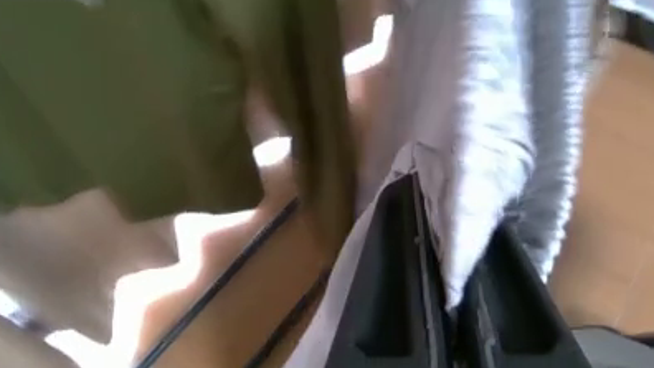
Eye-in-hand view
depth of the spot at x=248, y=187
Report lengths in inches.
27.2 in.
Is the distance from the camera to the spot at x=132, y=27 smaller than the distance from the camera to the spot at x=80, y=230?
Yes.
How far does the spot at x=248, y=187 sit from the spot at x=322, y=75 (inches)?
9.8 in.
Which is closer to where the photo was taken from, the spot at x=322, y=75 or the spot at x=251, y=93?
The spot at x=322, y=75.
What's the depth to the spot at x=230, y=221 (inches)?
44.9 in.
Give the depth of the spot at x=633, y=175 relative to the camera. Report lengths in inches.
44.5 in.
